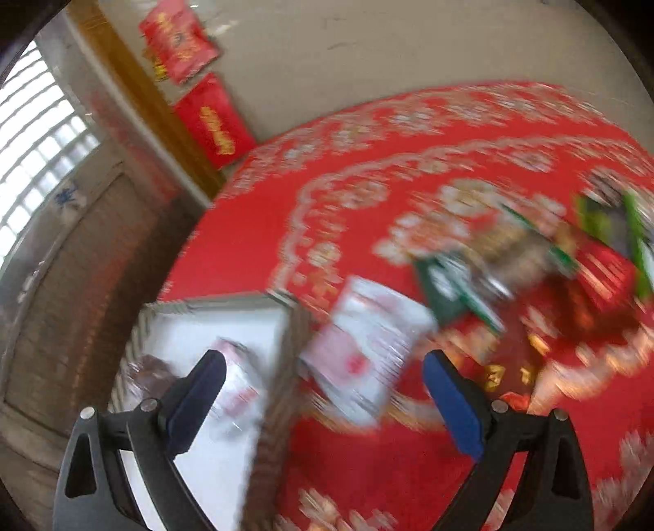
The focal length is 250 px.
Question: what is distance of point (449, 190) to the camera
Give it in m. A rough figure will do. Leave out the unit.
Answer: 0.20

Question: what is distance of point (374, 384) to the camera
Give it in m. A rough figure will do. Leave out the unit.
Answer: 0.12

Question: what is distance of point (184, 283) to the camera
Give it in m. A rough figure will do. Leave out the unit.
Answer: 0.31

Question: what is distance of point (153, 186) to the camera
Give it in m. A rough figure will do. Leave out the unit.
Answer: 0.51

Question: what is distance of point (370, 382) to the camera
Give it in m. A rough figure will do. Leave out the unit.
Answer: 0.12

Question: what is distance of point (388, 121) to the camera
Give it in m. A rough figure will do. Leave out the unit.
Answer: 0.34

